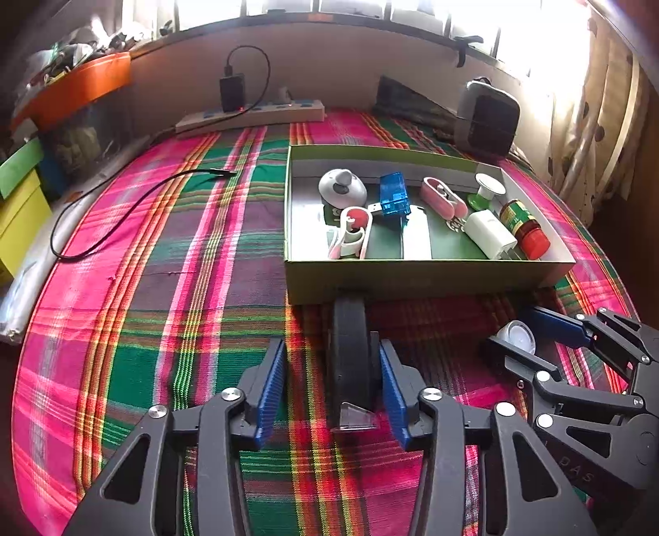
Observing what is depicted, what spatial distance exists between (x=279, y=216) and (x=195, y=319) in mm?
102

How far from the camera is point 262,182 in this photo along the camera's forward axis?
0.222 metres

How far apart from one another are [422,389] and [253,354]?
8.5cm

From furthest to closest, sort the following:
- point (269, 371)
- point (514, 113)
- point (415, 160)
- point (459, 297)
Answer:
point (514, 113)
point (415, 160)
point (459, 297)
point (269, 371)

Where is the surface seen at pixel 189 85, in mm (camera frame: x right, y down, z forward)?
(-277, -386, 334)

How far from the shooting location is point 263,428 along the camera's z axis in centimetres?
7.1

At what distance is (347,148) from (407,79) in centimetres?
37.1

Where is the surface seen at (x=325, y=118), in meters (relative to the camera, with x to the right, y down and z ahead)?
(-0.005, -0.284, 0.380)

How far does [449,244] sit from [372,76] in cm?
42.7

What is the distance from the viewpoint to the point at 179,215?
7.59 inches

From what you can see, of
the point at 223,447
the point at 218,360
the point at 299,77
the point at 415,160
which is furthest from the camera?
the point at 299,77

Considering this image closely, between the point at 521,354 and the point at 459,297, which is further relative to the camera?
the point at 459,297

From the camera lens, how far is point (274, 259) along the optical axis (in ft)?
0.541

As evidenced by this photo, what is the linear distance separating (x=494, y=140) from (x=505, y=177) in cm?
16.0

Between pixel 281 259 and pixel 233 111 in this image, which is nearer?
pixel 281 259

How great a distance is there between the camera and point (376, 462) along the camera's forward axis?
94 millimetres

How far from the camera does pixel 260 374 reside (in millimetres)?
90

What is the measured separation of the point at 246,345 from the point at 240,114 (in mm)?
373

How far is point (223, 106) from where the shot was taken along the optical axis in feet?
1.066

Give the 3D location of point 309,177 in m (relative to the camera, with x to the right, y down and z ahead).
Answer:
(-0.019, -0.098, 0.227)

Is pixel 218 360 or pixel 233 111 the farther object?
pixel 233 111

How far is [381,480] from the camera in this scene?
0.288 ft

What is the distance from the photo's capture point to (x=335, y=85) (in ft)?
1.297
